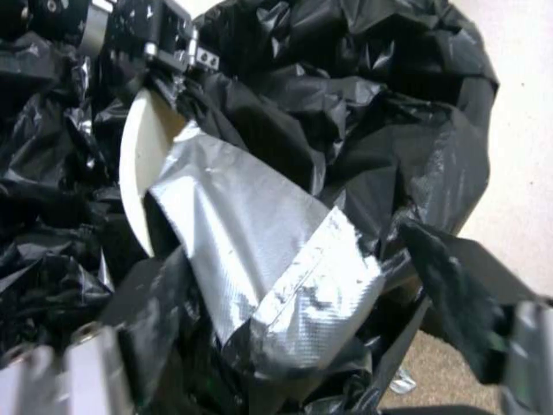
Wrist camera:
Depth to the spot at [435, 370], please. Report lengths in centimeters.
48.9 cm
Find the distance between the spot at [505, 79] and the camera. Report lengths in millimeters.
374 mm
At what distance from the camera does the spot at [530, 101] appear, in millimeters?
367 mm
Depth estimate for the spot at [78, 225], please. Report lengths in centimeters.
53.7 cm
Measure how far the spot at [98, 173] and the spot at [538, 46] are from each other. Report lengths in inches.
30.1 in
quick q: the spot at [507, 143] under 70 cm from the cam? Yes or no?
yes
